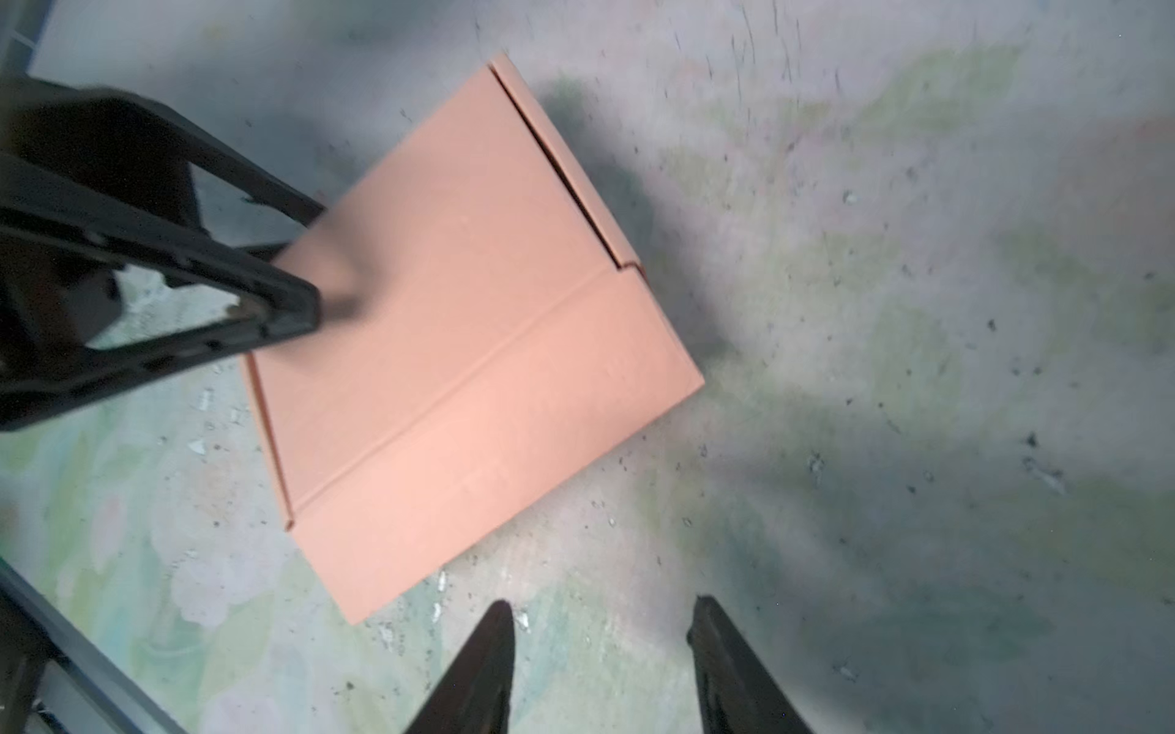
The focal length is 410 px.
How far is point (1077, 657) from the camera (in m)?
0.113
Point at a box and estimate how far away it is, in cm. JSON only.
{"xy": [496, 353], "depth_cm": 13.4}
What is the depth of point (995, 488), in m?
0.124
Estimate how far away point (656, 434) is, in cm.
15.6
